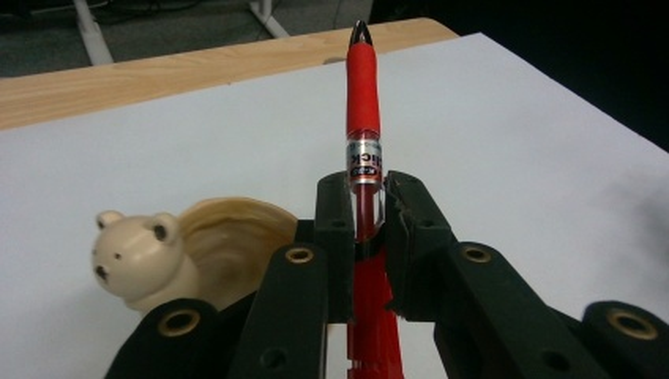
Straight-line distance, point x=385, y=73 to the red pen located at x=363, y=101: 310 mm.
As for point x=237, y=160 and the red pen located at x=363, y=101, the farther away is point x=237, y=160.
Of point x=385, y=73 and point x=605, y=267, the one with the larger depth is point x=385, y=73.
From the viewpoint of this photo, point x=388, y=71 is 394 mm away.
The Euclidean distance from point x=237, y=160 to point x=295, y=56 measures 206 mm.
Seen from the camera, point x=183, y=130 lies at a depth of 277 mm.
